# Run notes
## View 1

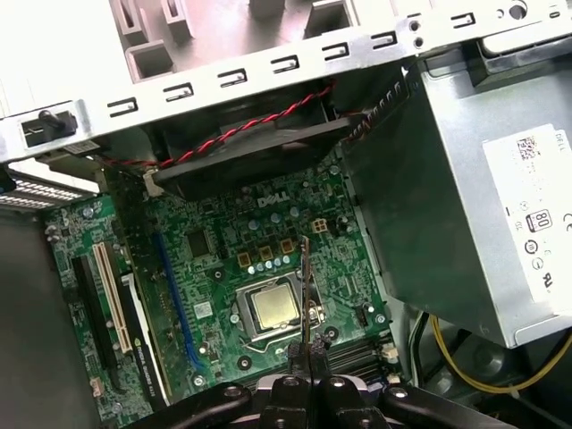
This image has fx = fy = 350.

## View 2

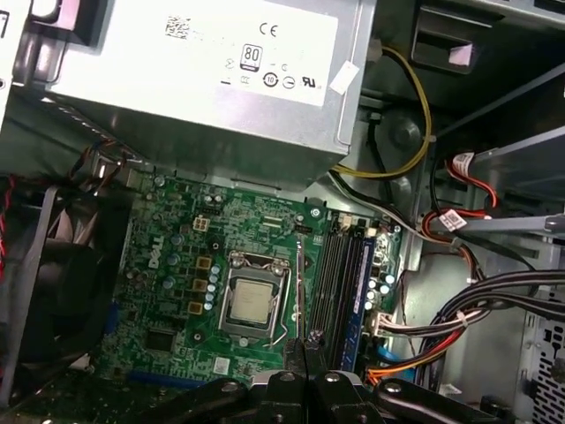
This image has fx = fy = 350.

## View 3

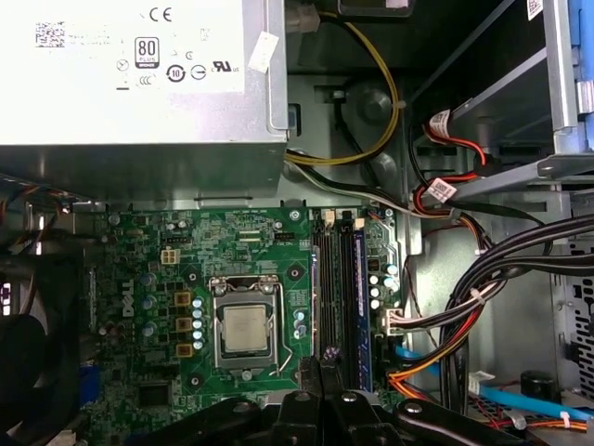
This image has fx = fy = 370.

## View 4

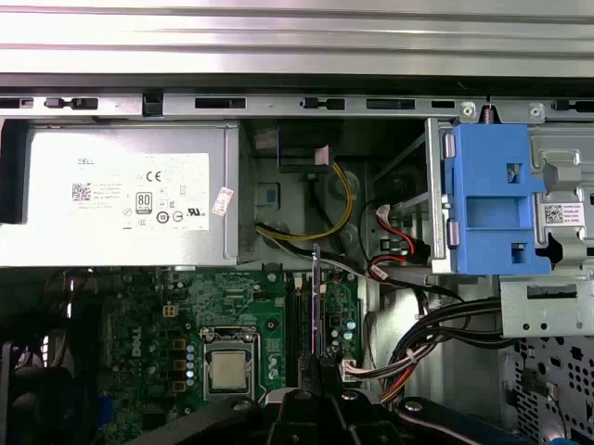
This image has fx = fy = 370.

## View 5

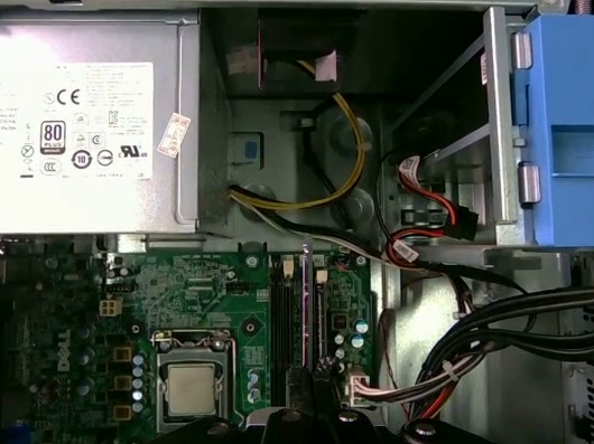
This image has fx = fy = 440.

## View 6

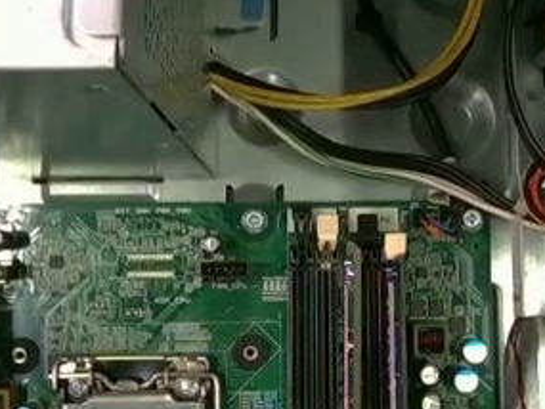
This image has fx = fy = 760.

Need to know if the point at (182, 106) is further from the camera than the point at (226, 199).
no
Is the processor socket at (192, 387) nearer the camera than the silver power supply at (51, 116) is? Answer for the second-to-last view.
no
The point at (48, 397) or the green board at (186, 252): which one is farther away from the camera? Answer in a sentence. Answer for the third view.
It's the green board at (186, 252).
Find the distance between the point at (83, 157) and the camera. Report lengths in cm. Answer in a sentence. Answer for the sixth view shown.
It's roughly 21.2 cm from the lens.
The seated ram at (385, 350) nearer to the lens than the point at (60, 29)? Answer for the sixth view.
no
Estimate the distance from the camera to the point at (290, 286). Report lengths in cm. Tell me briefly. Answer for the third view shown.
Looks like 27.5 cm.
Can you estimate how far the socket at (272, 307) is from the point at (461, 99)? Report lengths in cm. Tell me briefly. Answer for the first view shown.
approx 20.0 cm
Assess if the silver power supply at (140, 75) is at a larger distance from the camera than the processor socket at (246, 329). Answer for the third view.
no
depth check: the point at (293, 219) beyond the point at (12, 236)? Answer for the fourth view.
yes
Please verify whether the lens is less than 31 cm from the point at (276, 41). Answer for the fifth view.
yes
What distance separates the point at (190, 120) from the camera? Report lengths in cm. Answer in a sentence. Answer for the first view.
The depth is 14.8 cm.
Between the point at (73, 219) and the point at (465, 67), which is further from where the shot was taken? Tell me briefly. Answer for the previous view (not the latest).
Farther: the point at (465, 67)
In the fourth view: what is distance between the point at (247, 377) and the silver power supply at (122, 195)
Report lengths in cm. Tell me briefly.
approx 20.4 cm
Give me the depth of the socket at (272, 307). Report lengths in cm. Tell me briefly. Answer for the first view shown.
28.6 cm.
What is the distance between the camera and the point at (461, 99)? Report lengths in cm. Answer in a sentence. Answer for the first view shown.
It's roughly 16.5 cm from the lens.
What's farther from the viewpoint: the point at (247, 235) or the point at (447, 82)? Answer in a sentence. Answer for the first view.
The point at (247, 235) is more distant.
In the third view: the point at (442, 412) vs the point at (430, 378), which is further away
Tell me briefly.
The point at (430, 378), by depth.
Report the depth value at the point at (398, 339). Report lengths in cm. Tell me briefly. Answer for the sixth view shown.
23.9 cm.
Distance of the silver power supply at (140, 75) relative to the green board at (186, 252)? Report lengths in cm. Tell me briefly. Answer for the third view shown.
approx 15.7 cm
